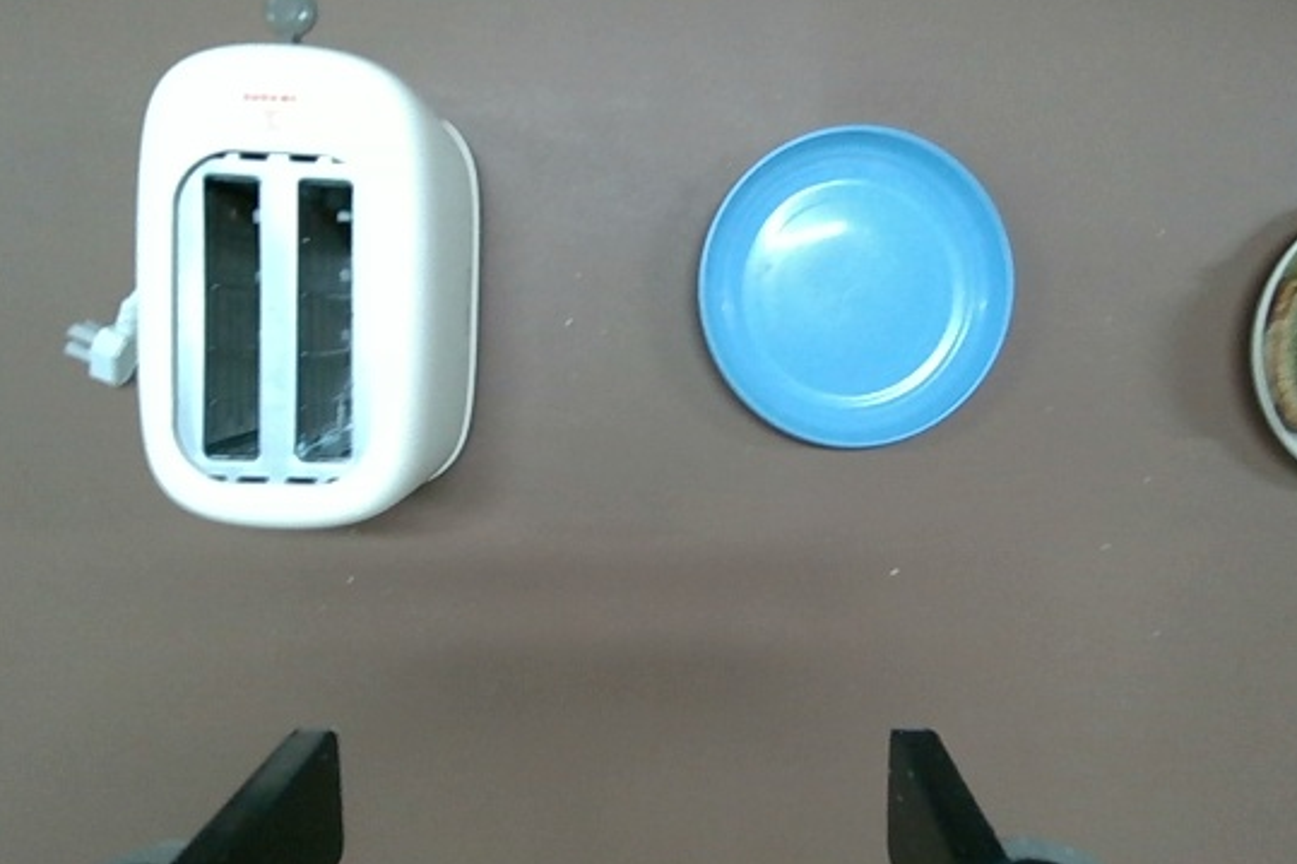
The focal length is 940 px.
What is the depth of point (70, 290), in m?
0.565
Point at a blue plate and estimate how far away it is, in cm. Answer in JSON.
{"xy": [857, 285], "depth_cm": 59.4}
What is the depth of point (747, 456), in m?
0.605
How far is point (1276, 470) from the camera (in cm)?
63.4
